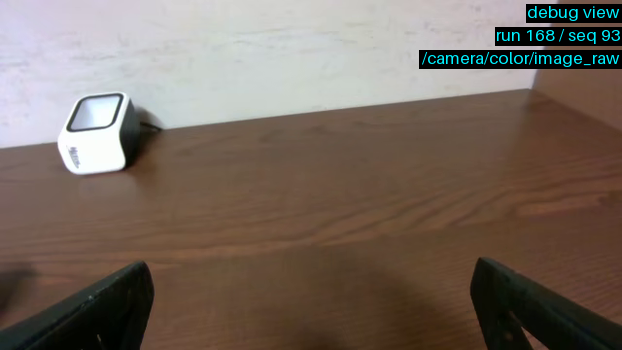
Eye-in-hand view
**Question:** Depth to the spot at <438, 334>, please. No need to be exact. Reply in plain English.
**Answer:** The depth of the spot at <438, 334> is 9in.

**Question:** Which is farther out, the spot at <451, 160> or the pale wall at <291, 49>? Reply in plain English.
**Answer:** Of the pair the spot at <451, 160> and the pale wall at <291, 49>, the one farther out is the pale wall at <291, 49>.

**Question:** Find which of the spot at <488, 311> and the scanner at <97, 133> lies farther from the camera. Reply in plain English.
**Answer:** Of the spot at <488, 311> and the scanner at <97, 133>, the one sitting further away is the scanner at <97, 133>.

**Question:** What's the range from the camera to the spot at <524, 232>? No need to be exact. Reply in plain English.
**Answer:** The spot at <524, 232> lies at roughly 13in from the camera.

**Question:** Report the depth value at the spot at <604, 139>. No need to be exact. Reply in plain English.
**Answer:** The spot at <604, 139> appears at a camera distance of 18in.

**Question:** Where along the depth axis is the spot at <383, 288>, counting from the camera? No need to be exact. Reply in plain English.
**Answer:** The spot at <383, 288> lies at roughly 11in from the camera.

